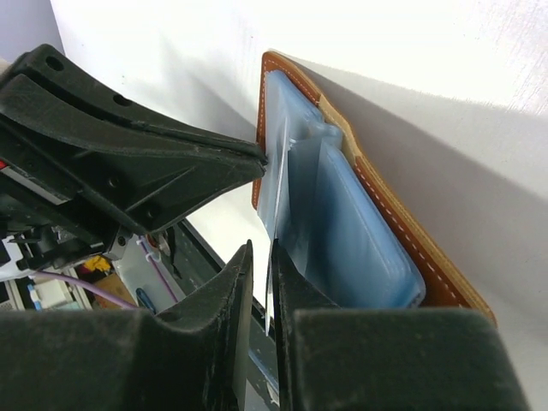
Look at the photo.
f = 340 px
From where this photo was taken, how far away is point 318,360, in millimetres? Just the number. 32
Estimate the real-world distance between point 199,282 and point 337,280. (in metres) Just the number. 0.313
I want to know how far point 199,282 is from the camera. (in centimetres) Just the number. 40.3
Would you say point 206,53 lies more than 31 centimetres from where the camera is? No
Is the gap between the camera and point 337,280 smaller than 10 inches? Yes
